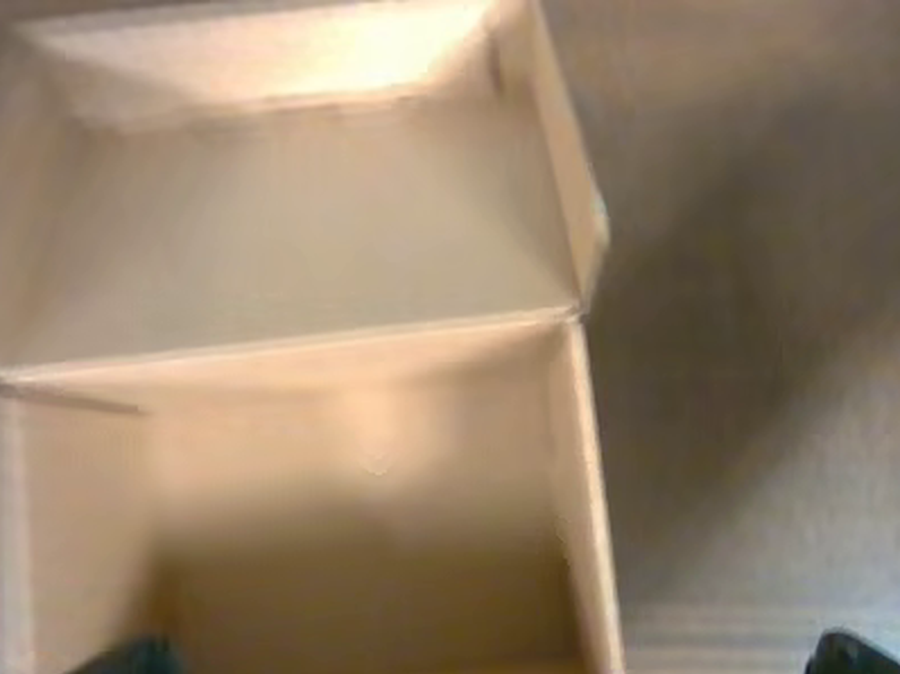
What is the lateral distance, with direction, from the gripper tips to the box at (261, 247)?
left 0.083 meters
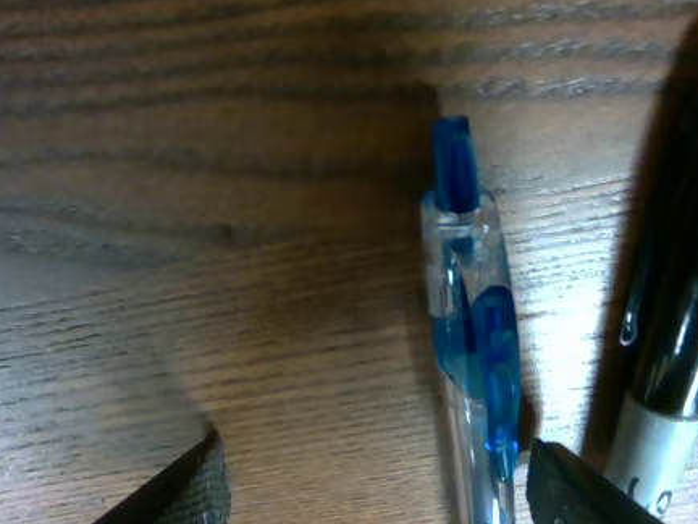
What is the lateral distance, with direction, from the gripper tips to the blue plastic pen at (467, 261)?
right 0.011 meters
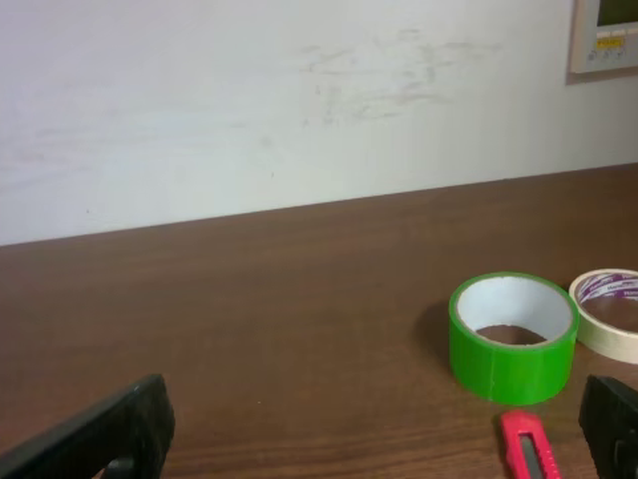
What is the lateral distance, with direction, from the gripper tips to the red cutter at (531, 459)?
right 0.088 meters
